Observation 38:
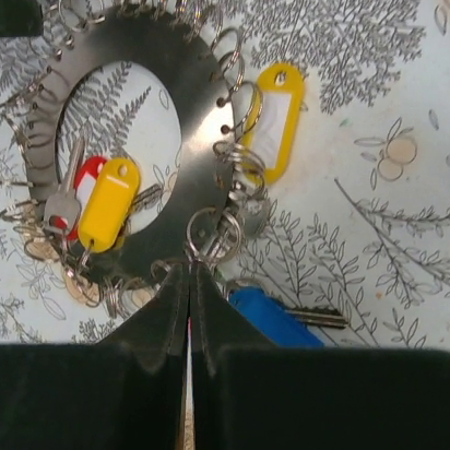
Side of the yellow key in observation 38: left.
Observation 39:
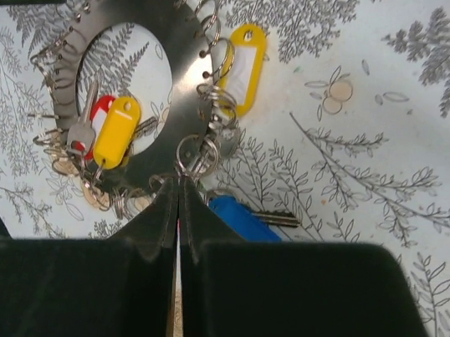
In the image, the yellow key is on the left.
